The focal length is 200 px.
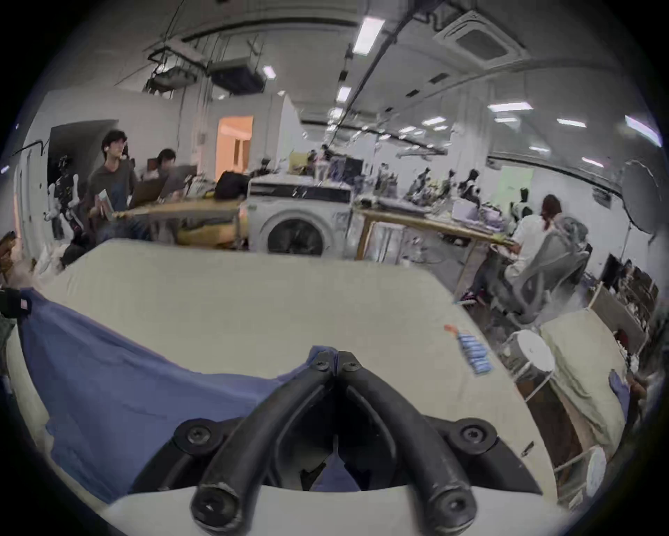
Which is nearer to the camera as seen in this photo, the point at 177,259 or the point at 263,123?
the point at 177,259

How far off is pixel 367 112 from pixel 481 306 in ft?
25.988

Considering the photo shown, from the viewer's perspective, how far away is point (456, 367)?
41.4 centimetres

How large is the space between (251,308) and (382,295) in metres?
0.436

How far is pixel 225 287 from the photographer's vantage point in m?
0.593

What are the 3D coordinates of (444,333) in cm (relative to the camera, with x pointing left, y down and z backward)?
(-34.1, 20.1, -52.9)

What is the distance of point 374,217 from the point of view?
1.107 meters

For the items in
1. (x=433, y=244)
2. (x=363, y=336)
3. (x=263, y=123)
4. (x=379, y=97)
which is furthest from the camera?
(x=379, y=97)

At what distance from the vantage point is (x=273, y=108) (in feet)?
14.154

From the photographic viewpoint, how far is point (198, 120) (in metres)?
3.591

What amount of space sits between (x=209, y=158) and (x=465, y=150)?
7705mm

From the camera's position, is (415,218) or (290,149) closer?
(415,218)

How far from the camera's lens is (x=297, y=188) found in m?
1.012

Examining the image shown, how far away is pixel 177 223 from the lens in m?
1.327

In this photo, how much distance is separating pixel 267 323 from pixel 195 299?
26.0 cm

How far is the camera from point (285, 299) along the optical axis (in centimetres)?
58.9

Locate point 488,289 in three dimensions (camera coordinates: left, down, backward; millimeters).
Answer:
(-1348, 188, -1387)

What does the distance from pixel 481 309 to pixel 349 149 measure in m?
7.356

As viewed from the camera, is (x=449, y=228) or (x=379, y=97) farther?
(x=379, y=97)

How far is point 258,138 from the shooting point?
15.331 ft

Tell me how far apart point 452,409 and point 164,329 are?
72.3 centimetres

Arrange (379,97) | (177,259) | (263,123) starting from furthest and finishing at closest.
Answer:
(379,97) > (263,123) > (177,259)

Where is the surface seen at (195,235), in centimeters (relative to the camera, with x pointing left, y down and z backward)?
(109.9, -26.3, -130.5)
